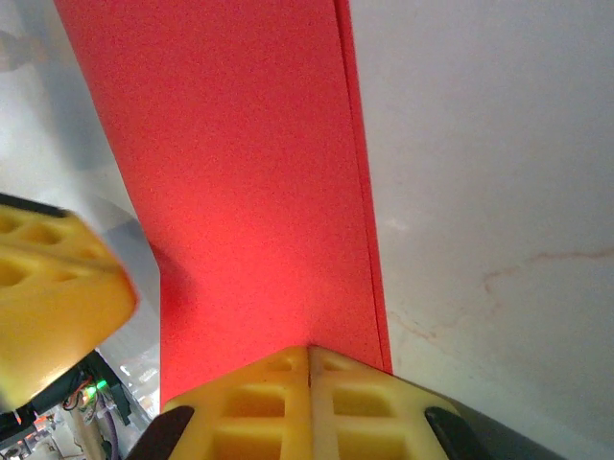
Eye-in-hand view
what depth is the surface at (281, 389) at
around 3 inches
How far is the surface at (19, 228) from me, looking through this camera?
around 5 inches
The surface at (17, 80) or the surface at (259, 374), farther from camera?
the surface at (17, 80)
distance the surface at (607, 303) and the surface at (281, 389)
around 2 inches
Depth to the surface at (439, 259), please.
around 2 inches
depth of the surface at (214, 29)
around 3 inches
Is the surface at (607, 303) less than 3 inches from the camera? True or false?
true
